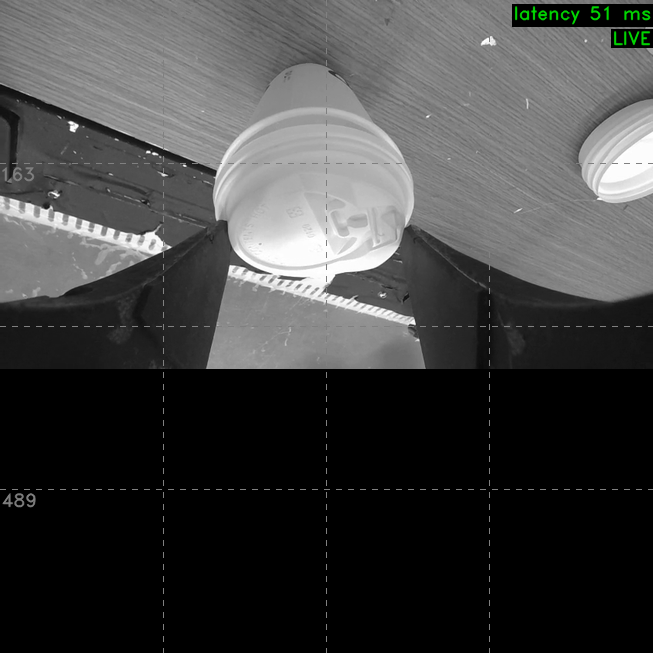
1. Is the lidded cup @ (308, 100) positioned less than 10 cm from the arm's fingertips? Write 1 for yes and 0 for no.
1
